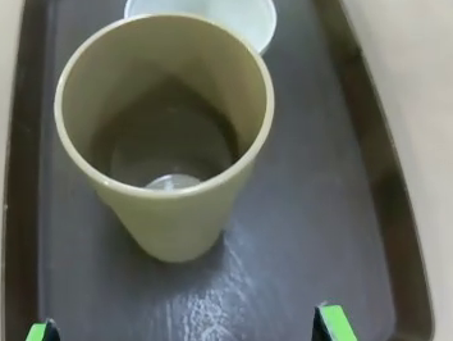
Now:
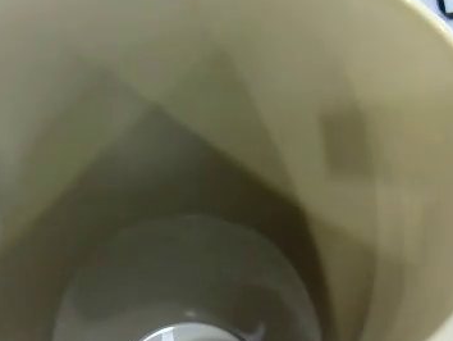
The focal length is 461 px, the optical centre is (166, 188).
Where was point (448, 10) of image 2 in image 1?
out of view
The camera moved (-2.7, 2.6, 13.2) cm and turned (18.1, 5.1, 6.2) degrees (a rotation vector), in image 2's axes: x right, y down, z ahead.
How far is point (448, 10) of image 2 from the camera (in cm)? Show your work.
Match in image 1: out of view, so can't triangulate
Estimated depth: about 164.9 cm
